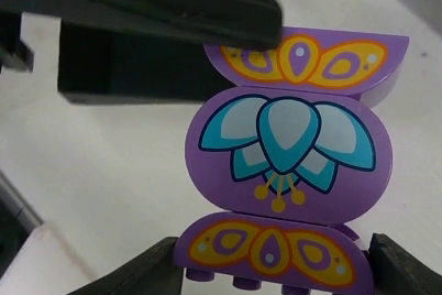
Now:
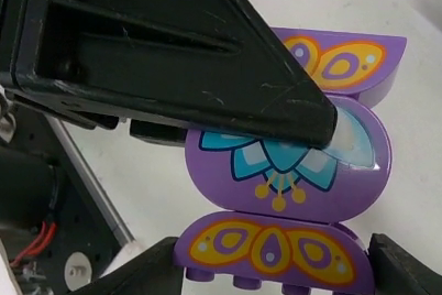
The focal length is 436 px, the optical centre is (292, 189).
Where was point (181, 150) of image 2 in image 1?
[91, 116]
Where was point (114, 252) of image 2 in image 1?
[21, 240]
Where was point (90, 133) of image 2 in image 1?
out of view
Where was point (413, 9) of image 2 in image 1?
out of view
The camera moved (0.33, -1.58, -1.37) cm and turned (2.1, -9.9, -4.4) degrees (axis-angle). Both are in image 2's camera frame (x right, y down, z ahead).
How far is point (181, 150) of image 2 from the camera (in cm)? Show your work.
Same point in image 1: (91, 116)
Lens distortion: small
Corrected for the turn = (91, 116) rotated by (-2.1, 9.9, 4.4) degrees = (182, 125)
Parallax in y = 125 − 150 = -25 px
Pixels from centre = 125 − 189 = -64 px
Depth = (focal length × move down − pixels from centre × move ahead) ÷ parallax = (436 × (-1.58) − (-64) × (-1.37)) ÷ (-25) = (-688.88 − 87.68) ÷ (-25) = -776.56 ÷ (-25) = 31.1 cm
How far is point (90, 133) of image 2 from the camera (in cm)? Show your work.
Same point in image 1: out of view, so can't triangulate
Estimated depth ≈ 35.2 cm
